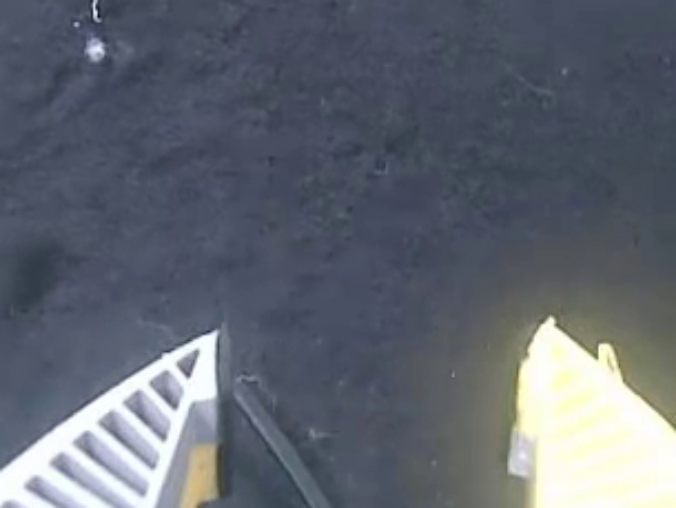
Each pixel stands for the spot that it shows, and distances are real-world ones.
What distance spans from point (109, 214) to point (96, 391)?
0.044 metres

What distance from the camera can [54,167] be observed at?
23.6 centimetres

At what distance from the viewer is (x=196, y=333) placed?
0.219m

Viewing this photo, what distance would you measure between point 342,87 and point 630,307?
0.091 m

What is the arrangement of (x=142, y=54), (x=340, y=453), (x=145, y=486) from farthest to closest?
(x=142, y=54), (x=340, y=453), (x=145, y=486)

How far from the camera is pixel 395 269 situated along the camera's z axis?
0.770 feet

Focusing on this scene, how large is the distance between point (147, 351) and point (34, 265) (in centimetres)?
3.3

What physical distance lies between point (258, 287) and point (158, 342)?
26 mm

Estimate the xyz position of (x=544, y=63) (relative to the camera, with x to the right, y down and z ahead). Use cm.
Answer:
(5.7, -5.3, 27.8)

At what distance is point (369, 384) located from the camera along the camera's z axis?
0.715 feet

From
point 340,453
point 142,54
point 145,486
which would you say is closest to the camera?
point 145,486

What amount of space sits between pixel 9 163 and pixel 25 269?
1.18 inches

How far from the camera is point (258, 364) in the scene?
0.217 meters

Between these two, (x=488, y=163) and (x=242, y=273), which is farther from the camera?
(x=488, y=163)

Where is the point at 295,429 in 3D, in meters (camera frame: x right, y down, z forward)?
(-0.009, 0.036, 0.210)

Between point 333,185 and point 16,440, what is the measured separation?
94 millimetres

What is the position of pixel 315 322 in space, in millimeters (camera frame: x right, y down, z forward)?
(-5, 15, 224)

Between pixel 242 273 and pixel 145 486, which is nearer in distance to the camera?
pixel 145 486

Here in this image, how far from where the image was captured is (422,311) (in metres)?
0.230

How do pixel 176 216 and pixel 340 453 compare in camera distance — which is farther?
pixel 176 216

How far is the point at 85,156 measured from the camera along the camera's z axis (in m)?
0.240

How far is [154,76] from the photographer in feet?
0.839

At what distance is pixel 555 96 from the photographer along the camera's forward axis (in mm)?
272
